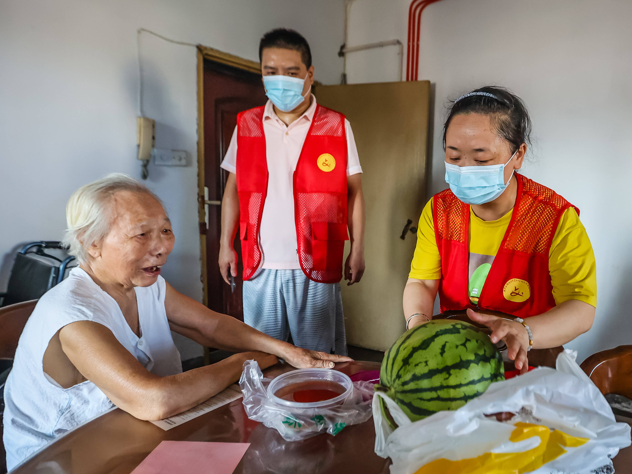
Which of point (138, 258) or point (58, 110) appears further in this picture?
point (58, 110)

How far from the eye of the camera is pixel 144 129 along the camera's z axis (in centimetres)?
262

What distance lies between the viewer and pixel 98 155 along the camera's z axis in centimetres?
251

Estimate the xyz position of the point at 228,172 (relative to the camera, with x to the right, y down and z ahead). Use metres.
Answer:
(-0.66, -0.49, 3.30)

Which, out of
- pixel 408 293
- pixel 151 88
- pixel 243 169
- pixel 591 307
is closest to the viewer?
pixel 591 307

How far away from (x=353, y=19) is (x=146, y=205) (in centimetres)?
334

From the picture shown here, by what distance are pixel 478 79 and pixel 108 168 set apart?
267cm

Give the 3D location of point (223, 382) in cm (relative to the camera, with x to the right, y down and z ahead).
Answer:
(-22, 35, 103)

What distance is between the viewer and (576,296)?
4.10 feet

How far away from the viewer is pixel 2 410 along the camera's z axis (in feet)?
4.85

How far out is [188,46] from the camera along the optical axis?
2.88 meters

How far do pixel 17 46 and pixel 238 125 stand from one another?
1.14 metres

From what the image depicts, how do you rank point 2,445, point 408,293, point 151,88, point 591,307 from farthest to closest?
point 151,88 > point 408,293 > point 591,307 > point 2,445

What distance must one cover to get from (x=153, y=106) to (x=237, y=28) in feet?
3.02

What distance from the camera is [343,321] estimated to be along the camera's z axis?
2.16 metres

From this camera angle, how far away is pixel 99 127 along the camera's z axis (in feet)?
8.23

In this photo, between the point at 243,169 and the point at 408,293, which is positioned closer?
the point at 408,293

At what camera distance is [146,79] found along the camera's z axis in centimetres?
269

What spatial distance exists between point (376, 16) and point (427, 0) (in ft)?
1.62

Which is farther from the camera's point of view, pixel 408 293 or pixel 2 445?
pixel 408 293

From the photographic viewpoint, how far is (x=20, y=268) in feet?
6.95

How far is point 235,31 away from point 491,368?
122 inches

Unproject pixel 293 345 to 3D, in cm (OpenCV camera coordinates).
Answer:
(-6, 31, 124)
